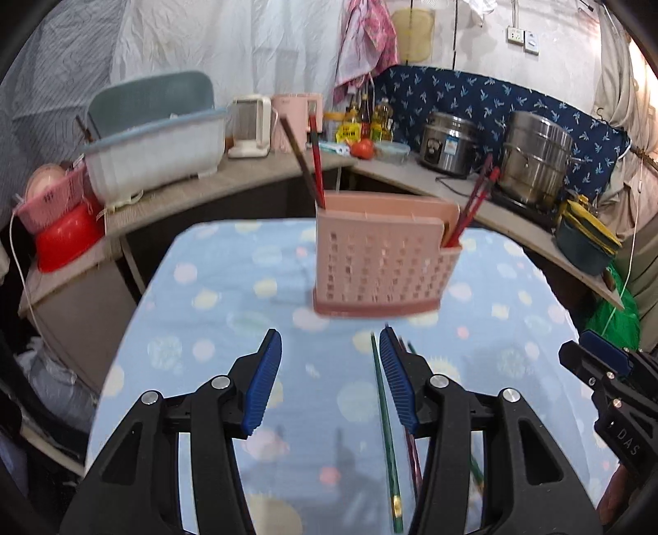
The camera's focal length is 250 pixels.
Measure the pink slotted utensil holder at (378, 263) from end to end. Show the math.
Physical size ≈ 16.3 cm
Opposite edges: (385, 317), (390, 193)
Apparent size = √((390 − 385)² + (317 − 193)²) = 124 px
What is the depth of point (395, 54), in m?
1.003
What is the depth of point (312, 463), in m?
0.183
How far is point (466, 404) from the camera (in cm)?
6.1
